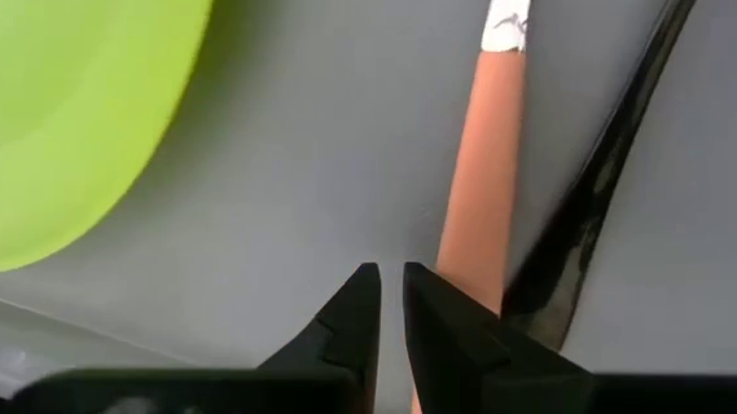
<question>How far is the point at (433, 250) to the orange-handled fork at (486, 168) (m)? Reply in plain English.</question>
<answer>I'd say 0.030 meters.</answer>
<question>camera to the orange-handled fork at (486, 168) distance pls
I need it in m. Reply in plain English.</question>
<answer>Its depth is about 0.090 meters.</answer>
<question>If I'm looking through this camera, how far away is the dark spoon at (613, 142) (m)? Reply in plain English.</question>
<answer>0.094 meters, roughly.</answer>
<question>Depth reading at the point at (678, 318) (m)? Reply in plain English.</question>
<answer>Estimated at 0.100 meters.</answer>
<question>What's the distance from my viewpoint to the point at (354, 201) (m)? Reply in plain English.</question>
<answer>I'd say 0.114 meters.</answer>
